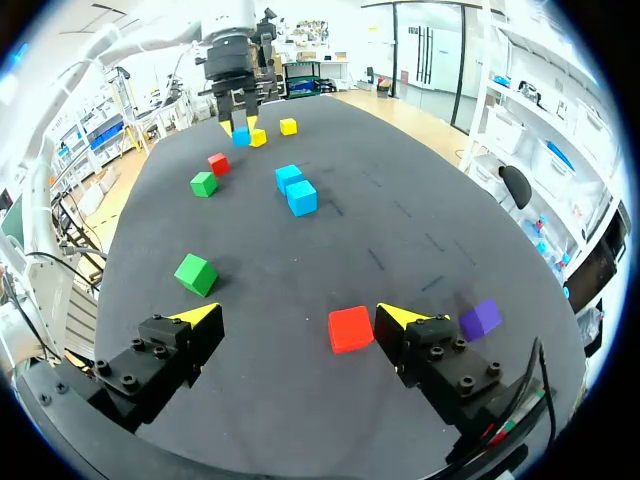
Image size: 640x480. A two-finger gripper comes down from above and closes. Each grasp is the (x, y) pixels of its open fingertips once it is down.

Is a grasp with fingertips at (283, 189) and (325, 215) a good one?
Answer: No

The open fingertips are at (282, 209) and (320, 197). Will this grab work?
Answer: Yes

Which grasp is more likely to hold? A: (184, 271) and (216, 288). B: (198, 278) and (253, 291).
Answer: A

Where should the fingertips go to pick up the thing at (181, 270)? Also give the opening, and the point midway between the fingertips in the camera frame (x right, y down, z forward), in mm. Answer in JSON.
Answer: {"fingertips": [[178, 284], [222, 277]], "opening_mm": 56, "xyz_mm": [-116, 51, 204]}

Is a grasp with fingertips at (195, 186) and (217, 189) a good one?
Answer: Yes

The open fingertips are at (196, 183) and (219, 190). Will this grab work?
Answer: Yes

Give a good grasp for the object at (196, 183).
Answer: [[191, 188], [216, 193]]

